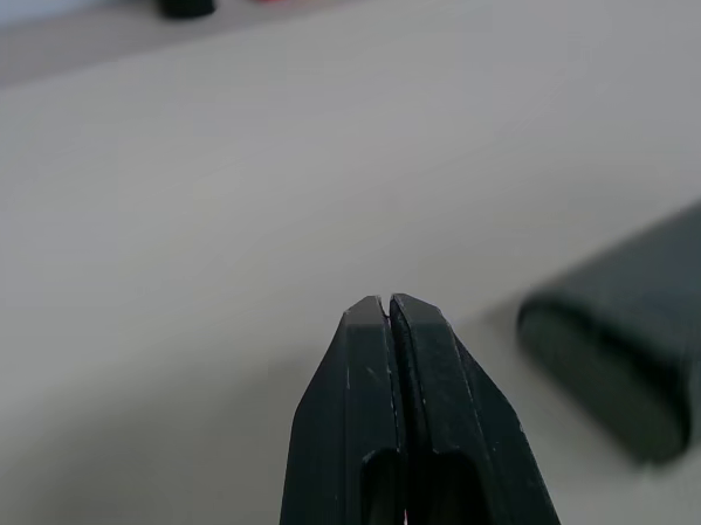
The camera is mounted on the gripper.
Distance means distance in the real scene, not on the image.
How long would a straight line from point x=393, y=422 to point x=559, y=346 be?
around 98 millimetres
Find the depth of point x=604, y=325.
around 130 millimetres
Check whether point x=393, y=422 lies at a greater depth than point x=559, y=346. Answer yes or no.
no
